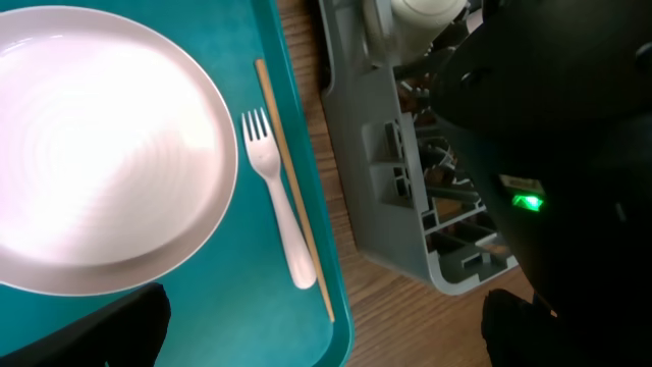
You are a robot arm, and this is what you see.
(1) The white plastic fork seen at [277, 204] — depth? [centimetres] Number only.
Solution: 27.3
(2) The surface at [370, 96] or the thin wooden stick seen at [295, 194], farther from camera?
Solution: thin wooden stick seen at [295, 194]
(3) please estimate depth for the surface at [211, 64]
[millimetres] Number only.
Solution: 254
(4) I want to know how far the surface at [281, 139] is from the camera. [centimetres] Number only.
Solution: 27.4
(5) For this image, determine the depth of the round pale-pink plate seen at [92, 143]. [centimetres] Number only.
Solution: 22.7
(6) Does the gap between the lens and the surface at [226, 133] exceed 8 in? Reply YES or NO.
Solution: YES
